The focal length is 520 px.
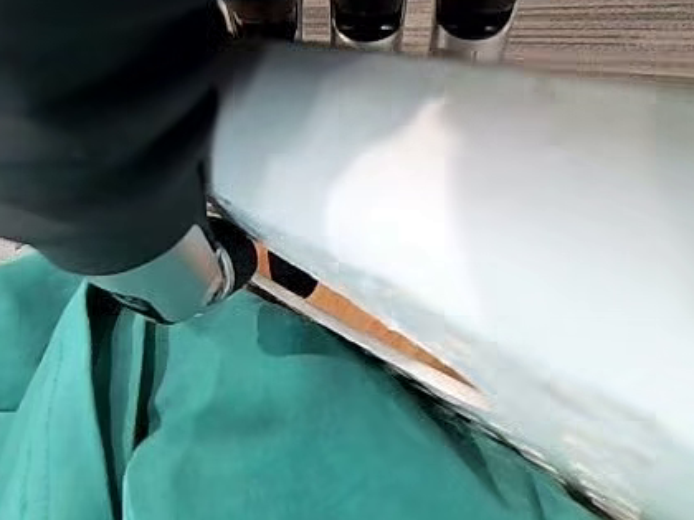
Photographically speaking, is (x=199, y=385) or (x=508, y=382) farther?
(x=199, y=385)

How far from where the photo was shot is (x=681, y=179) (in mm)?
45

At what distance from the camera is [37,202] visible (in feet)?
0.19

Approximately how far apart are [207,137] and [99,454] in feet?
0.27

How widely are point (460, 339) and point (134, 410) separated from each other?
9.4cm

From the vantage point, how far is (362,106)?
64 millimetres

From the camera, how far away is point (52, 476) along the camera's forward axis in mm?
110

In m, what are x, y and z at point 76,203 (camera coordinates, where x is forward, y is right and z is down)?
(0.061, -0.032, -0.007)

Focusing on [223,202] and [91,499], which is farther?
[91,499]

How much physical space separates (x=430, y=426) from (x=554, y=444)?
4.4 centimetres

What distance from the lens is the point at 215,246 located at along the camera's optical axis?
0.09 metres

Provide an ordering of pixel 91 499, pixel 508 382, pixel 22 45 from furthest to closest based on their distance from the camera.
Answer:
pixel 91 499 → pixel 508 382 → pixel 22 45

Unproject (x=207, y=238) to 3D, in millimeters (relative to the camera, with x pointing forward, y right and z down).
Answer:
(86, -24, -4)

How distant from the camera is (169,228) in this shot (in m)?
0.08

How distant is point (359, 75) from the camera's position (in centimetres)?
6.5

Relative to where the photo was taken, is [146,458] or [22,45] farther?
[146,458]

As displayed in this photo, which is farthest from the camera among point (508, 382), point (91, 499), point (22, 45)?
point (91, 499)

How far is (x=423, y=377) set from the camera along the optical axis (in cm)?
10.8

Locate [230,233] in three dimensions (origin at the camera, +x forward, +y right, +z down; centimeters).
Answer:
(9.2, -2.1, -0.5)

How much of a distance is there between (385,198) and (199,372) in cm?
8.7

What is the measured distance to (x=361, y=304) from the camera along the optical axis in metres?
0.08

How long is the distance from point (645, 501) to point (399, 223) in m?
0.05
